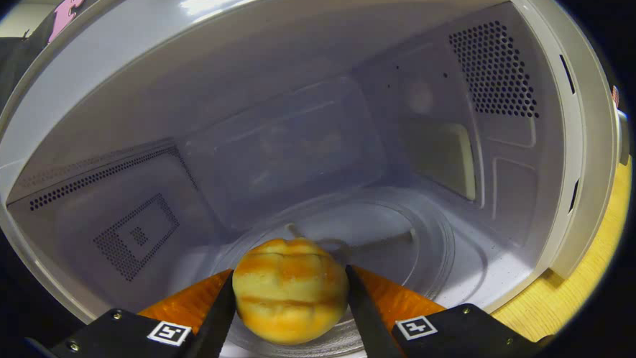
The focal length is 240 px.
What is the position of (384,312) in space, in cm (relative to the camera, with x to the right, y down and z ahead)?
(3.2, 6.9, 8.8)

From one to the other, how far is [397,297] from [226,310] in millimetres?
90

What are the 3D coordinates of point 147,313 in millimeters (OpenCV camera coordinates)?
(-76, 73, 70)

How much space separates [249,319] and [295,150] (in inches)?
9.24

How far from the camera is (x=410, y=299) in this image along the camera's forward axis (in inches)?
3.82

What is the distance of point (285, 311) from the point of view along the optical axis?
0.10m

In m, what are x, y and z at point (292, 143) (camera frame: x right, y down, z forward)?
(-0.032, -0.052, 0.293)

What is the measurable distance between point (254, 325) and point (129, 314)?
66 millimetres

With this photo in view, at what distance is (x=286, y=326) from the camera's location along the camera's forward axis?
3.78 inches

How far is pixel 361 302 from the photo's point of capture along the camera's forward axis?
0.11 metres

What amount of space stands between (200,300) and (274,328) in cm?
4.2

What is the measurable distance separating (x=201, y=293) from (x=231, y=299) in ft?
0.06

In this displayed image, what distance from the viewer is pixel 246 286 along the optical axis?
0.364 ft

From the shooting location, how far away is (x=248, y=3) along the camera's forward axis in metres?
0.07

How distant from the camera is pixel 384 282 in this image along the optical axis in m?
0.12

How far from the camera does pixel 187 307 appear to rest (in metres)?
0.09

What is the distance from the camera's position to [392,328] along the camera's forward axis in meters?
0.07
